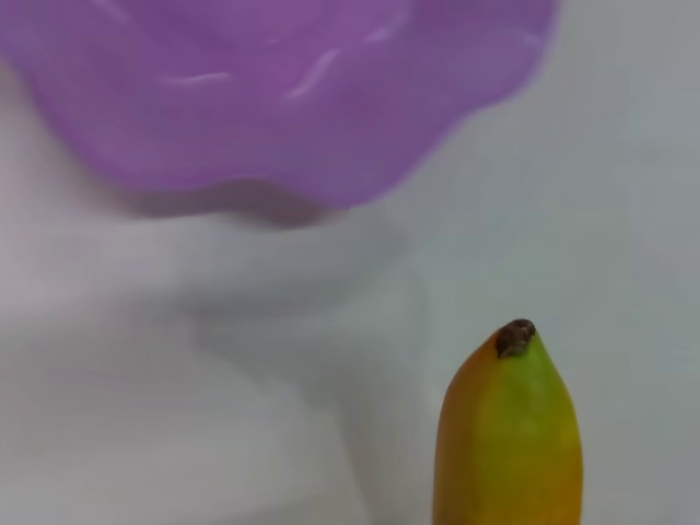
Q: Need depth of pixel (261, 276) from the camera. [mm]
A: It's about 266 millimeters away.
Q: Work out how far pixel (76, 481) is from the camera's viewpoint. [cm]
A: Looks like 24.3 centimeters.
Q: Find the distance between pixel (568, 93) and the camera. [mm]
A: 314 millimeters, roughly.
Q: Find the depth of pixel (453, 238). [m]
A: I'd estimate 0.294 meters.
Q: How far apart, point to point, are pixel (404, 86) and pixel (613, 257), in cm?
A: approx 14.3 centimeters
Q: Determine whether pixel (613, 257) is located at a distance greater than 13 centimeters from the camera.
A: yep
